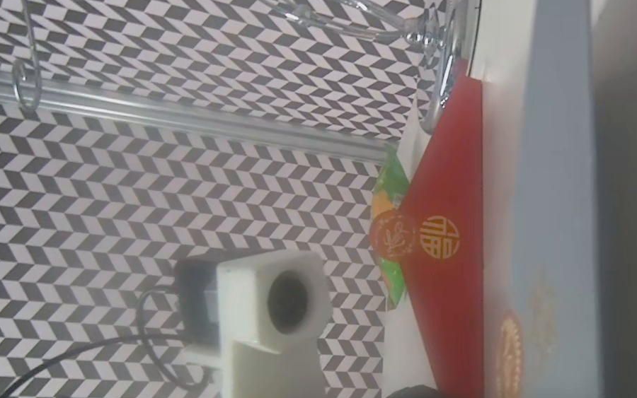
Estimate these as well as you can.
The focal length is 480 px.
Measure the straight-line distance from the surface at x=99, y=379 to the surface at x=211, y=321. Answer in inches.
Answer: ~25.6 in
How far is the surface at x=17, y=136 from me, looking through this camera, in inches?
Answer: ~32.2 in
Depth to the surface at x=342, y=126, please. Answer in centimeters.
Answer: ~83.6 cm
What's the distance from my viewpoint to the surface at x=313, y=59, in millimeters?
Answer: ~689 mm
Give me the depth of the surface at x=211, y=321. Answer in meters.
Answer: ~0.179 m
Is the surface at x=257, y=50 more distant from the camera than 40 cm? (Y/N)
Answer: Y
